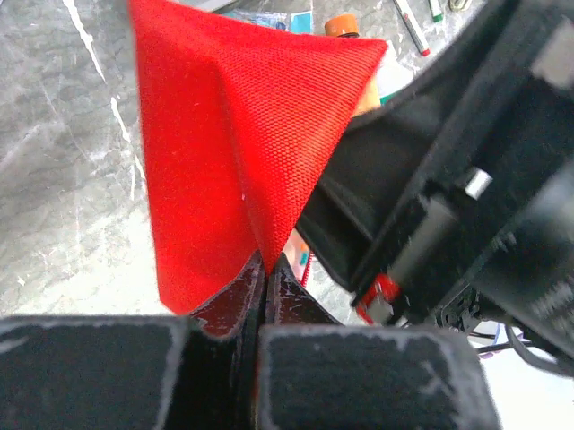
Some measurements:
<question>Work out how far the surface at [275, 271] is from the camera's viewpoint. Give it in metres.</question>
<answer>around 0.116 metres</answer>
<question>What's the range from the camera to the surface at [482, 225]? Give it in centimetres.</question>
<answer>around 8.5 centimetres</answer>
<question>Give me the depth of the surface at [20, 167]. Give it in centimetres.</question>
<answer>around 21.1 centimetres</answer>
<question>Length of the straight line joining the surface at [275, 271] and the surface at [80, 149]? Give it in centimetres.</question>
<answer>around 18.4 centimetres</answer>
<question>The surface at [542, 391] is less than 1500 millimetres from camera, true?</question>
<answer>yep</answer>
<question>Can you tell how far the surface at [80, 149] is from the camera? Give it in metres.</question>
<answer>around 0.229 metres</answer>
